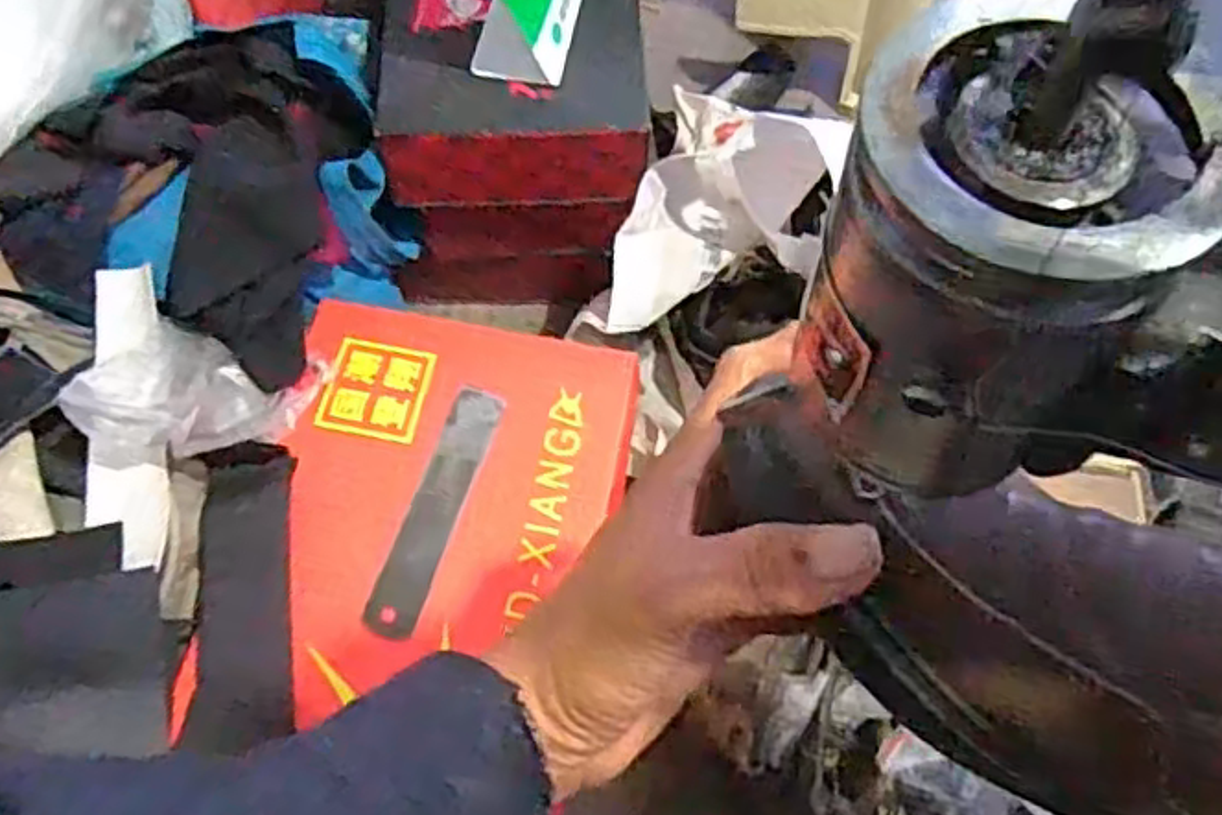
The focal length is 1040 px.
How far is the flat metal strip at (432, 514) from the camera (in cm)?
63.5
